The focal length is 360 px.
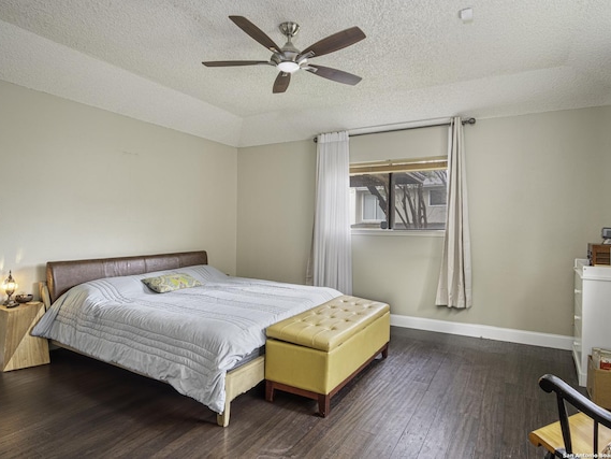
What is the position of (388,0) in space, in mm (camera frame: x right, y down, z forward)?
(544, -1502, 2380)

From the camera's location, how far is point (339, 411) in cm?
247

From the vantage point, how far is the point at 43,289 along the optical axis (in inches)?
133

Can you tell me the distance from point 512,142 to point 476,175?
495 mm

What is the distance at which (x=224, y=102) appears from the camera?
14.9 ft

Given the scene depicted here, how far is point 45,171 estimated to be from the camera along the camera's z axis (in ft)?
11.5

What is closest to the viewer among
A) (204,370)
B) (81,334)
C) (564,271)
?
(204,370)

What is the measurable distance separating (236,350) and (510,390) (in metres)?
2.09

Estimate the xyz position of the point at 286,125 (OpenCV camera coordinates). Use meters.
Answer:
(-0.27, -1.45, 5.06)

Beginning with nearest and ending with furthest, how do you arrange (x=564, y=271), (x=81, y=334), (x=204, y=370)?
(x=204, y=370), (x=81, y=334), (x=564, y=271)

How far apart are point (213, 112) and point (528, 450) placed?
183 inches

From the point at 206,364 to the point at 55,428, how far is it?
98cm

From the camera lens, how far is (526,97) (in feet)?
12.0

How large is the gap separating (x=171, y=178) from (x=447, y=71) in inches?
135

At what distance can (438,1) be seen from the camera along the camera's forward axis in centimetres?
237

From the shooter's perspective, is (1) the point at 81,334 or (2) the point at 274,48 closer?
(2) the point at 274,48

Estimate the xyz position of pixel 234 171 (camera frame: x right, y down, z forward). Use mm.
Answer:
(-1118, -917, 5769)

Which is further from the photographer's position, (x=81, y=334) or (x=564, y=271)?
(x=564, y=271)

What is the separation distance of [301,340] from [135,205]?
9.43ft

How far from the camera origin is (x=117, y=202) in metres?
4.11

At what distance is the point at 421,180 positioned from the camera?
454cm

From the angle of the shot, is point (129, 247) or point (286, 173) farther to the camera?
point (286, 173)

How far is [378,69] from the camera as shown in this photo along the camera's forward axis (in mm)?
3450
